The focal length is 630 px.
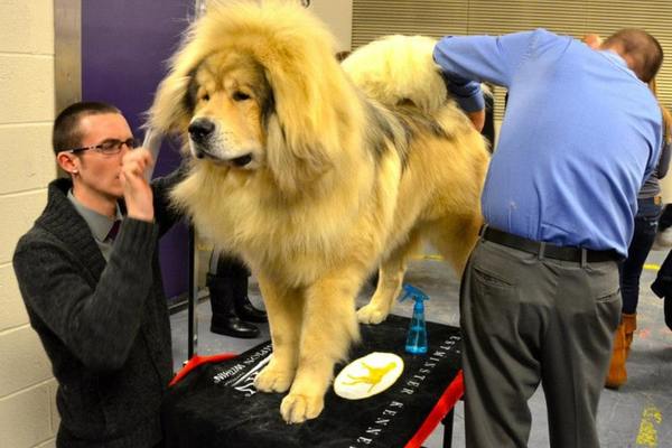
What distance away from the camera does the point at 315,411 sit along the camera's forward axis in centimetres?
175

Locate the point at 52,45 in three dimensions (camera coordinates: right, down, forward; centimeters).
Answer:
(-96, -60, 213)

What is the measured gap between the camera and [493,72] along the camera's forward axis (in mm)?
1762

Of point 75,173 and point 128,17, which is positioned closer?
point 75,173

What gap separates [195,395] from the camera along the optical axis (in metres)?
1.83

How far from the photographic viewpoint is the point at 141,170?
61.2 inches

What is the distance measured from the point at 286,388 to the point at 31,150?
1.16 meters

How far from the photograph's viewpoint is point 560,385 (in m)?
1.70

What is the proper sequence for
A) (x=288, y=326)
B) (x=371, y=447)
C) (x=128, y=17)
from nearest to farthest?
(x=371, y=447)
(x=288, y=326)
(x=128, y=17)

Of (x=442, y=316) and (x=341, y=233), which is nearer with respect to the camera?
(x=341, y=233)

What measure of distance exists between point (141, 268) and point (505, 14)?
651 centimetres

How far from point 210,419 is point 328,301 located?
1.49 ft

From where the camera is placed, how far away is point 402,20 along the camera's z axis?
281 inches

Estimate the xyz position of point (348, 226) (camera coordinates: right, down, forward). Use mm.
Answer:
(37, 8, 1816)

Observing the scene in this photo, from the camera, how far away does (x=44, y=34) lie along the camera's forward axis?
2096 mm

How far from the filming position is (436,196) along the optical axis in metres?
2.30

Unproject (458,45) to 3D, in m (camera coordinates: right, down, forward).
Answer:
(0.36, -0.53, 1.87)

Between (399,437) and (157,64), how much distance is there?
274 cm

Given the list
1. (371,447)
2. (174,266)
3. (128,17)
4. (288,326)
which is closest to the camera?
(371,447)

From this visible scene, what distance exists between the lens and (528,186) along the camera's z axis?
1.62m

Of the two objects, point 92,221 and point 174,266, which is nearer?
point 92,221

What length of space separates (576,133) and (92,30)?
238 cm

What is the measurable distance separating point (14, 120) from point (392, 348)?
152 cm
